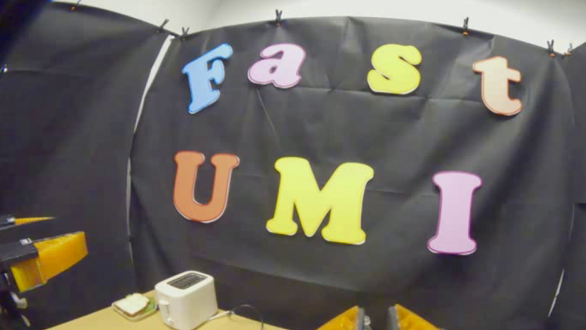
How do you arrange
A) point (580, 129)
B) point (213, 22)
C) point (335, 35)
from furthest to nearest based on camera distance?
1. point (213, 22)
2. point (335, 35)
3. point (580, 129)

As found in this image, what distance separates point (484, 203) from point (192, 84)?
53.03 inches

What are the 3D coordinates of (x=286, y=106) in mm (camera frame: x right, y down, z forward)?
(-35, -256, 1036)

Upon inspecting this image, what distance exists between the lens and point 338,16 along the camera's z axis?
1087 millimetres

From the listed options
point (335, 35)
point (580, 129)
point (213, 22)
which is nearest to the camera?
point (580, 129)

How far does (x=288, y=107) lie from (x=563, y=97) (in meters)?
1.114

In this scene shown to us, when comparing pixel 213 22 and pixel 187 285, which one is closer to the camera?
pixel 187 285

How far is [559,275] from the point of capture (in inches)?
20.99

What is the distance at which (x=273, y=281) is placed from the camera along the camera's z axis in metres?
0.919

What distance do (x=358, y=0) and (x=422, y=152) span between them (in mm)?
954

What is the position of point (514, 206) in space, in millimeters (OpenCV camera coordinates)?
(726, 137, 675)

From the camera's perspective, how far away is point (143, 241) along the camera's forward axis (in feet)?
3.638

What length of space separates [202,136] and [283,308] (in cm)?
83.4

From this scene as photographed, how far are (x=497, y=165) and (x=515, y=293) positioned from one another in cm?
53.4

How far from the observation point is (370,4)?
3.599ft

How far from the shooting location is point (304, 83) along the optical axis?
1.045 m

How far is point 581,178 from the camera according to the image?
0.541 metres

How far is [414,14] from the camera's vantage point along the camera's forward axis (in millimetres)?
1020

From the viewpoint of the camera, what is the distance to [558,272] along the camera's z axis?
0.540 m

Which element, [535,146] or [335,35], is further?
[335,35]

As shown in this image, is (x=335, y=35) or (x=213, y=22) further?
(x=213, y=22)

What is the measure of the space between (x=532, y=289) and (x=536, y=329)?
0.700ft

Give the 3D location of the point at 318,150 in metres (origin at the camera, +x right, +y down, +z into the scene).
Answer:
(0.089, -0.059, 0.969)
